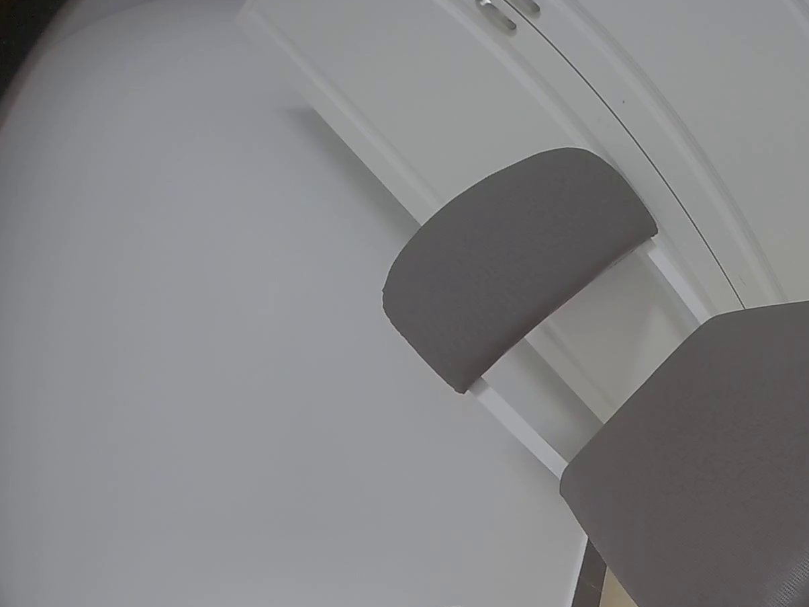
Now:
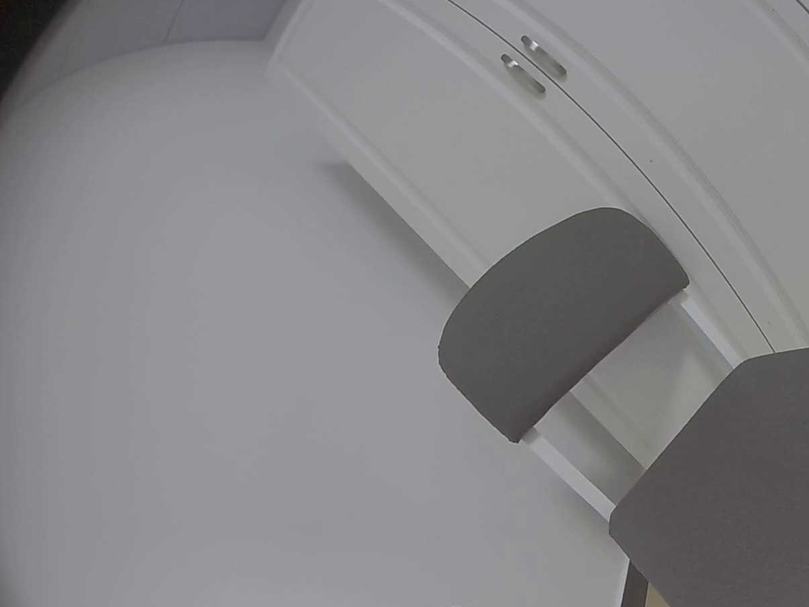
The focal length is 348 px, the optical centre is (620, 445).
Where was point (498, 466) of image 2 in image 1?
[455, 422]
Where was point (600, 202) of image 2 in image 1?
[567, 142]
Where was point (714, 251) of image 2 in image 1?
[687, 200]
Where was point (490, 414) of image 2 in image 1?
[435, 361]
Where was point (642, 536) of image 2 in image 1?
[595, 498]
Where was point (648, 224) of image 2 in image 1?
[618, 168]
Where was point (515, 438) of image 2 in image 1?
[461, 388]
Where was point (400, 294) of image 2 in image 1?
[359, 241]
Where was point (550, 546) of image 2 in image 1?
[508, 505]
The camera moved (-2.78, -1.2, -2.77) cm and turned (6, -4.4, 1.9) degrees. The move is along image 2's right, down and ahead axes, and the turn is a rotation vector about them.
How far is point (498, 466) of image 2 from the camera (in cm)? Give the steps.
In image 1: (455, 422)
Lens distortion: too large to triangulate
Estimated depth ≈ 79.3 cm
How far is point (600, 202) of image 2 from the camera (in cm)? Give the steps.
In image 1: (567, 142)
Lens distortion: too large to triangulate
Estimated depth ≈ 51.9 cm
